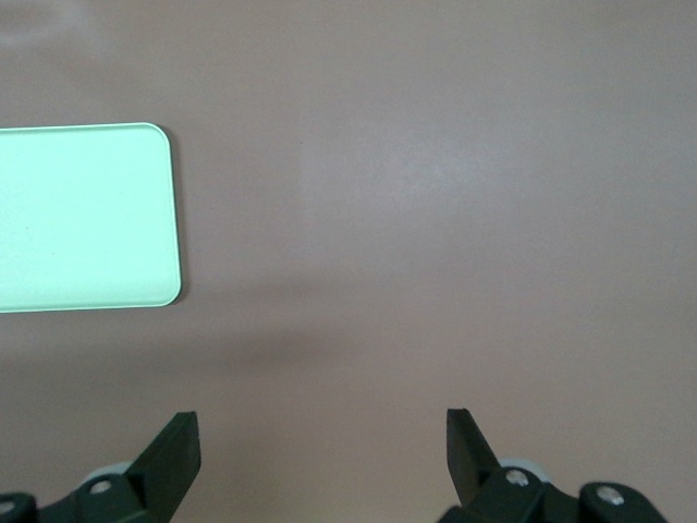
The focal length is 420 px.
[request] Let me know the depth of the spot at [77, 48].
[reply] Around 59.3 cm.
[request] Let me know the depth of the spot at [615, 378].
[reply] Around 64.1 cm.
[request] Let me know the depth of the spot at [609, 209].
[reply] Around 61.2 cm.
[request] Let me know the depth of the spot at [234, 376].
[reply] Around 64.5 cm.
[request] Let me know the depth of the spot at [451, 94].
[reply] Around 59.7 cm.
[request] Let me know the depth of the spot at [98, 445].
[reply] Around 66.0 cm.
